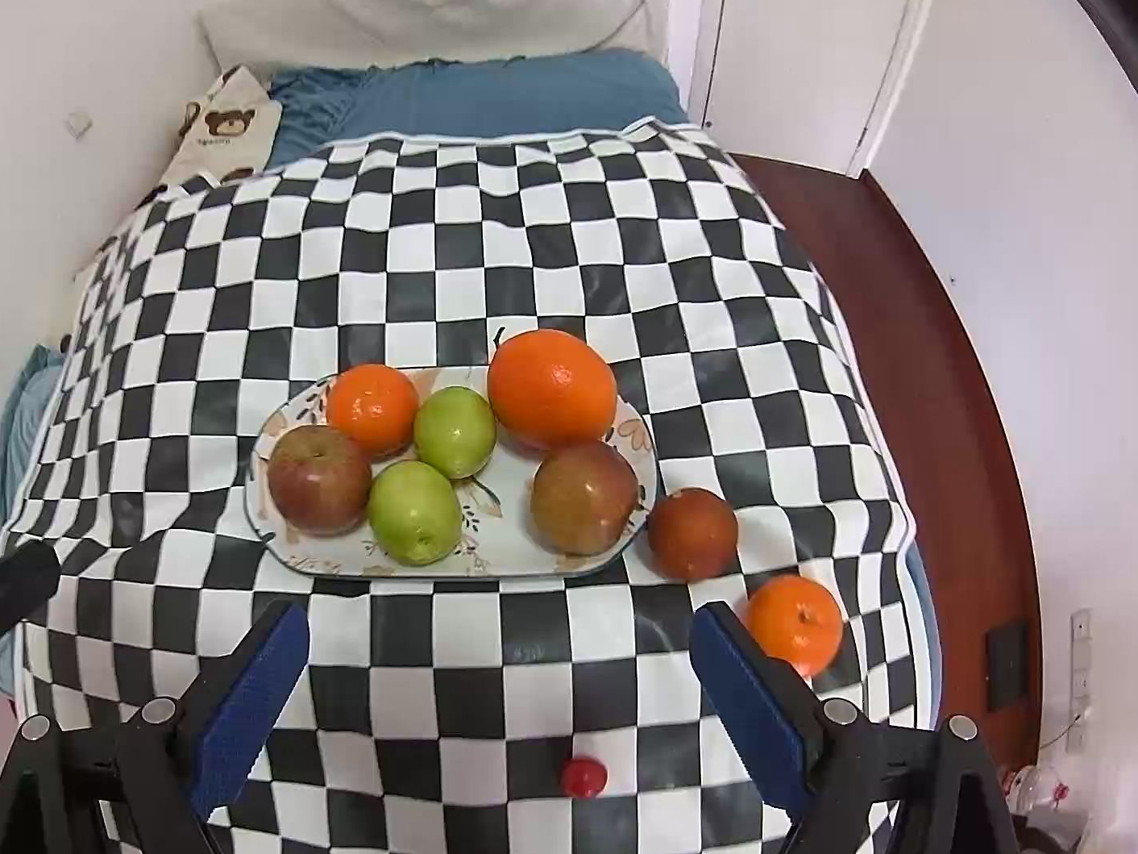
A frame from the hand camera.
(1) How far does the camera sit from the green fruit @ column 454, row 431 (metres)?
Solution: Roughly 0.297 m from the viewpoint.
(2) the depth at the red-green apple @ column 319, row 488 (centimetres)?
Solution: Maybe 27.1 cm.
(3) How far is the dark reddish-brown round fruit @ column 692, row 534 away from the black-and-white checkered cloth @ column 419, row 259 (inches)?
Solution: Looks like 11.3 in.
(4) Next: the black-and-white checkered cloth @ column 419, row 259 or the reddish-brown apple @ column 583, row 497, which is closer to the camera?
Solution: The reddish-brown apple is nearer.
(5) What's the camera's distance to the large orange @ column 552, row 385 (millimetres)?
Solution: 288 mm.
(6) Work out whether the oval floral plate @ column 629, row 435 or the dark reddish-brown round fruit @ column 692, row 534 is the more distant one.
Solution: Looks like the oval floral plate.
